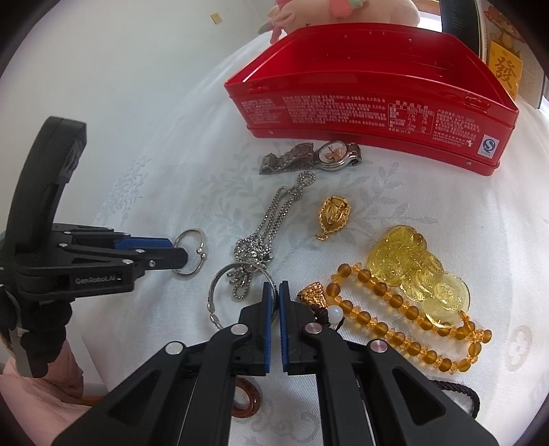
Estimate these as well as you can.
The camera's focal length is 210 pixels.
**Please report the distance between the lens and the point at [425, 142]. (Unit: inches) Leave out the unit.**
4.6

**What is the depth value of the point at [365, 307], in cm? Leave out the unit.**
10.6

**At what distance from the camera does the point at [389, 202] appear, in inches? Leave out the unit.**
5.0

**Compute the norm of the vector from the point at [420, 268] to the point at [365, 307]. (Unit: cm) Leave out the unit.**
3.9

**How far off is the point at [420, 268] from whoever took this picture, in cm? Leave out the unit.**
9.8

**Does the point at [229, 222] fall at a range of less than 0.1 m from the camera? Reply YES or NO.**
NO

